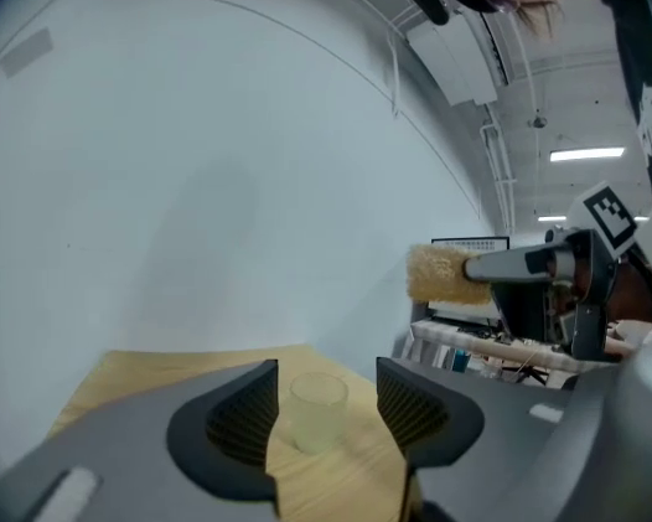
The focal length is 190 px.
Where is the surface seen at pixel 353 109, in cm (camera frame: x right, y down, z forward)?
(14.0, -76.4, 79.7)

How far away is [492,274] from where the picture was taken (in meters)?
0.135

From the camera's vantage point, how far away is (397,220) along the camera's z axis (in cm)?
98.0

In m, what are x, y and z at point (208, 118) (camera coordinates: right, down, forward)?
(-0.343, -0.425, 0.424)

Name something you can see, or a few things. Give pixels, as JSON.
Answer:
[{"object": "cup", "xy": [317, 409]}]

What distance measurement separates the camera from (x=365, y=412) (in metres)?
0.288

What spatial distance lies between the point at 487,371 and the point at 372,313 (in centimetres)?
202.3

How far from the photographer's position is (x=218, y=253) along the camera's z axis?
0.463 m

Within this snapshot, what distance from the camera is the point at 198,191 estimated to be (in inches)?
16.81

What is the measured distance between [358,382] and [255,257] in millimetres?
436

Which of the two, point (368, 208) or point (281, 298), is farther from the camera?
point (368, 208)

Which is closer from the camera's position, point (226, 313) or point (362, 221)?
point (226, 313)

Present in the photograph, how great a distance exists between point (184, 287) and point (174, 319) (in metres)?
0.088

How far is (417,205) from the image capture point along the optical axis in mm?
1142

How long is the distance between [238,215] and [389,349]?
0.981 meters

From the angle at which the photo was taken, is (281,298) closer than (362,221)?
Yes

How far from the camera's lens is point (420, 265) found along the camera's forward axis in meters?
0.187

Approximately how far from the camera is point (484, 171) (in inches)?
121.73
